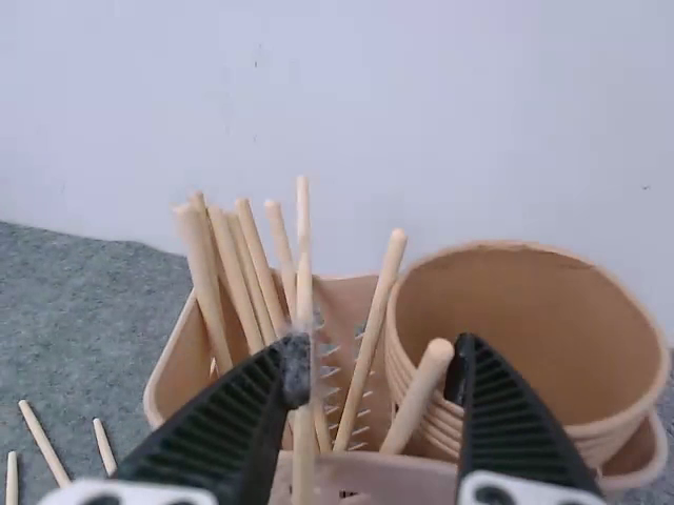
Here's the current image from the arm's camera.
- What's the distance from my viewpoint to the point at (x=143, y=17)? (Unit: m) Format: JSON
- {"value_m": 0.309}
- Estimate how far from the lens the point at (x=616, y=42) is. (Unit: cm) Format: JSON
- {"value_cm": 25.9}
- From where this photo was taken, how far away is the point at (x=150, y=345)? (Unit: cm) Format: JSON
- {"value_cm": 34.0}
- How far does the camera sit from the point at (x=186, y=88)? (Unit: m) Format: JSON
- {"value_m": 0.335}
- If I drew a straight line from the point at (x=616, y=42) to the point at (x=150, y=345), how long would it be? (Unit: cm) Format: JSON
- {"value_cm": 34.9}
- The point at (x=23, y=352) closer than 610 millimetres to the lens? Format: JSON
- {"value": true}
